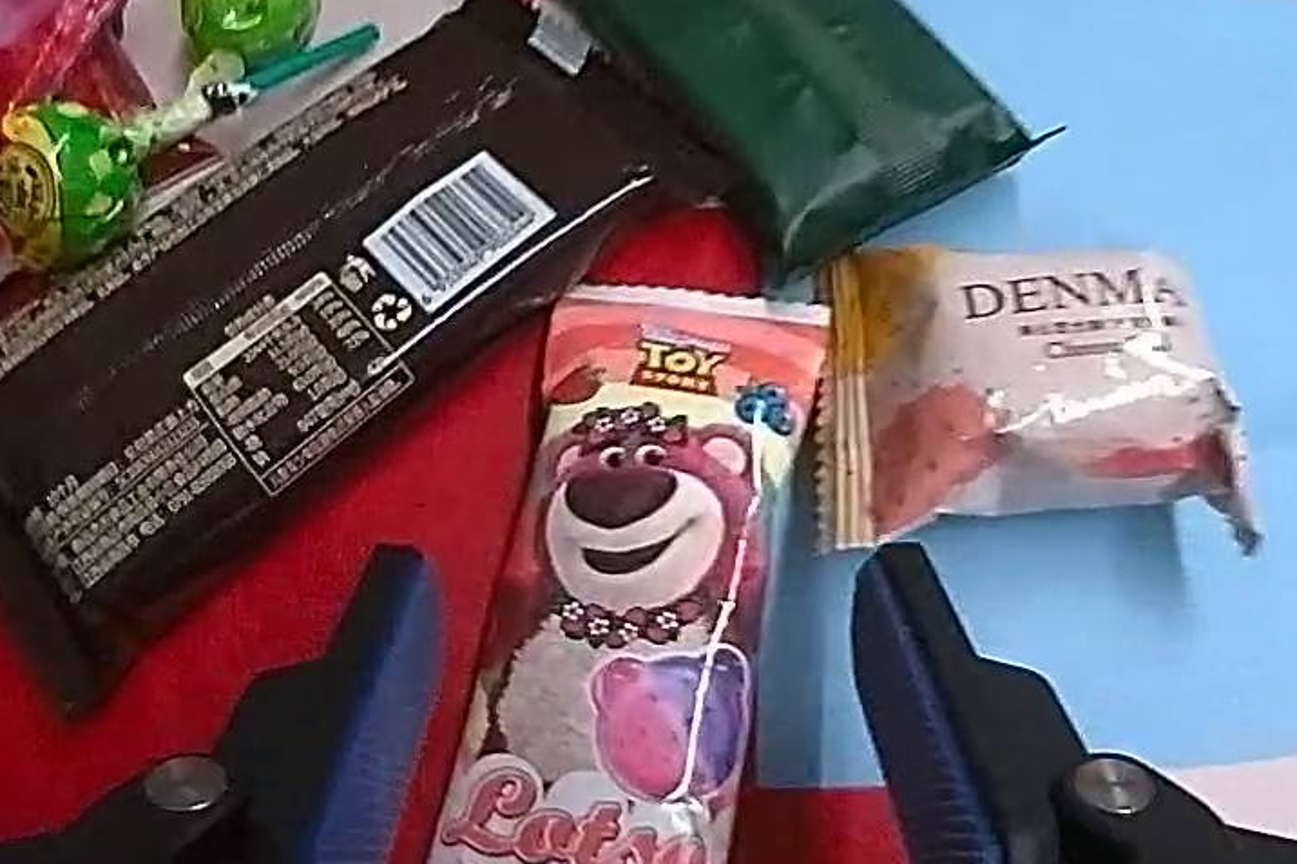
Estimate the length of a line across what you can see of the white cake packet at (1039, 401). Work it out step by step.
Real size ≈ 3.4 cm
Edges: (1039, 512), (1040, 255)
Size in the image = sqrt((1040 - 1039)^2 + (512 - 255)^2) = 257 px
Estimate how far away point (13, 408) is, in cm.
14.3
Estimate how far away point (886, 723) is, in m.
0.103
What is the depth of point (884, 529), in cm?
13.0
